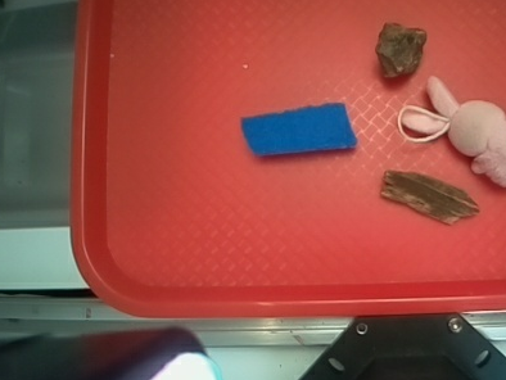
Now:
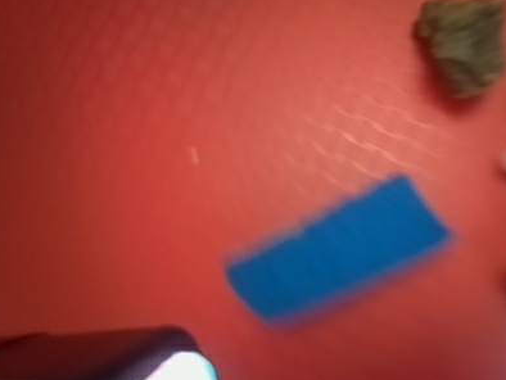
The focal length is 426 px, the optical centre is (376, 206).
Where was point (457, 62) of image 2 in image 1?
[388, 57]
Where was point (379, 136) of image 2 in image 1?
[341, 85]
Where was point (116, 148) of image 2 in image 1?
[209, 49]
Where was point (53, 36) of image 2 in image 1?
out of view
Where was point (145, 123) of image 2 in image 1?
[227, 42]
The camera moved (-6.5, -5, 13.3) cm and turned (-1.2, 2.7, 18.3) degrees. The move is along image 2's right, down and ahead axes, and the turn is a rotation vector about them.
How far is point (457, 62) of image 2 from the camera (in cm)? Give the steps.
In image 1: (388, 57)
Lens distortion: small
Corrected for the turn = (388, 57) rotated by (1.2, -2.7, -18.3) degrees = (319, 54)
Parallax in x = 319 - 457 = -138 px
Pixels from centre = 319 - 376 = -57 px
Depth = (focal length · move right - pixels from centre · move ahead) / parallax = (426 · (-6.5) - (-57) · 13.3) / (-138) = (-2769 - (-758.1)) / (-138) = -2010.9 / (-138) = 14.6 cm
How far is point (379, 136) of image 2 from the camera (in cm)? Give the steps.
In image 1: (341, 85)
Lens distortion: small
Corrected for the turn = (341, 85) rotated by (1.2, -2.7, -18.3) degrees = (283, 95)
Parallax in x = 283 - 379 = -96 px
Pixels from centre = 283 - 376 = -93 px
Depth = (focal length · move right - pixels from centre · move ahead) / parallax = (426 · (-6.5) - (-93) · 13.3) / (-96) = (-2769 - (-1236.9)) / (-96) = -1532.1 / (-96) = 16.0 cm
